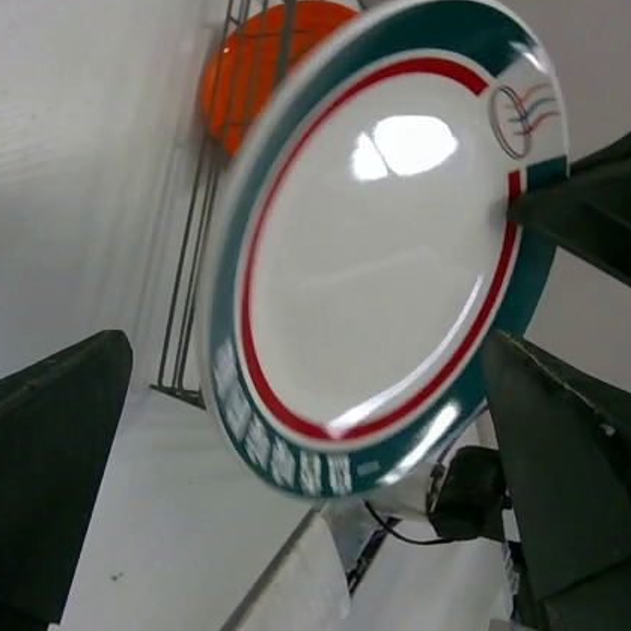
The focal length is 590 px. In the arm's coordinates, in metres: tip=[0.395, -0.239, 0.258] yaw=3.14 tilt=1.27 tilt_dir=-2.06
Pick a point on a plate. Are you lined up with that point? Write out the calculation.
Plate: at (372, 225)
Where the gripper would land if lowered vertically: (220, 343)
Gap right in the picture ≈ 0.073 m
Gap up in the picture ≈ 0.045 m
Picture right, in the arm's axes = (cos(yaw), sin(yaw)) = (cos(3.14), sin(3.14)) = (-1.000, 0.002)
Picture up, in the arm's axes = (-sin(yaw), cos(yaw)) = (-0.002, -1.000)
Move = gap right * picture right + gap up * picture up = 0.073 * (-1.000, 0.002) + 0.045 * (-0.002, -1.000) = (-0.073, -0.045) m
Target = tip + move = (0.395, -0.239) + (-0.073, -0.045) = (0.322, -0.284) m
Distance to move = sqrt((-0.073)^2 + (-0.045)^2) = 0.086 m
Lined up (within 0.02 m)? 0.086 >= 0.02, so no
